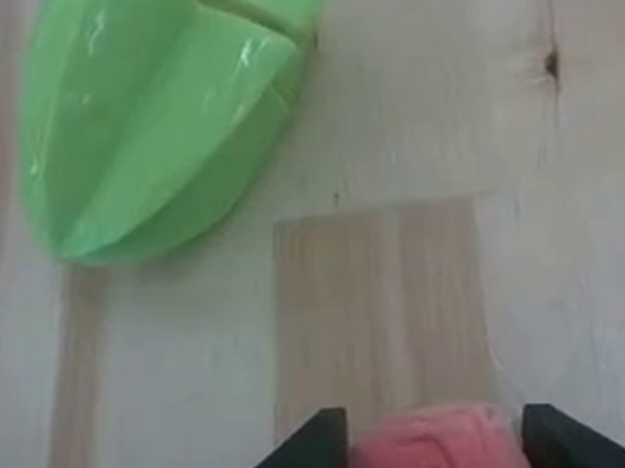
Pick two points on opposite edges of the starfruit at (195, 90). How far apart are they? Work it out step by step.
Actual span ≈ 4.6 cm
Endpoints: (29, 48), (289, 114)
Apparent span = √((289 − 29)² + (114 − 48)²) = 268 px
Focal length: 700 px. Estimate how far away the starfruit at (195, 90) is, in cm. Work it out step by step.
Distance from the camera = focal length × actual span ÷ apparent span = 700 × 4.6 ÷ 268 = 12.0 cm
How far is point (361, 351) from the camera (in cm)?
12.4
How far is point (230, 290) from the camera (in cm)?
13.2
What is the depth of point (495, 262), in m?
0.124
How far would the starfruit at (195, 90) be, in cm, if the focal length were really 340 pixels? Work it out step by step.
Distance from the camera = focal length × actual span ÷ apparent span = 340 × 4.6 ÷ 268 = 5.8 cm
